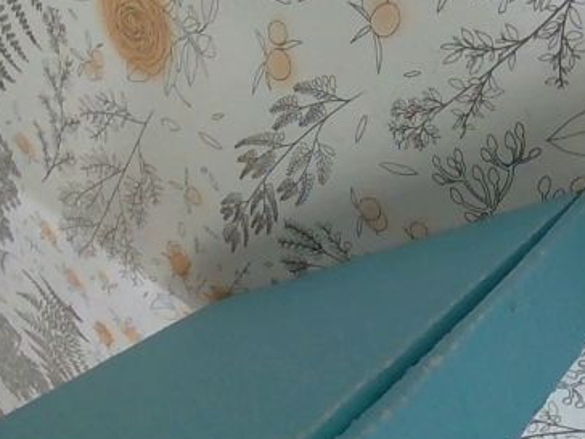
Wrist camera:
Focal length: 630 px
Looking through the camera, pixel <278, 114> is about 0.238 meters away.
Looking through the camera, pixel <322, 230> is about 0.249 meters away.
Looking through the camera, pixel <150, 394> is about 0.167 meters away.
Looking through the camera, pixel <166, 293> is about 0.352 meters away.
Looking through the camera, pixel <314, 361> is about 0.136 meters away.
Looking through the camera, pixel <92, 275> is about 0.403 meters away.
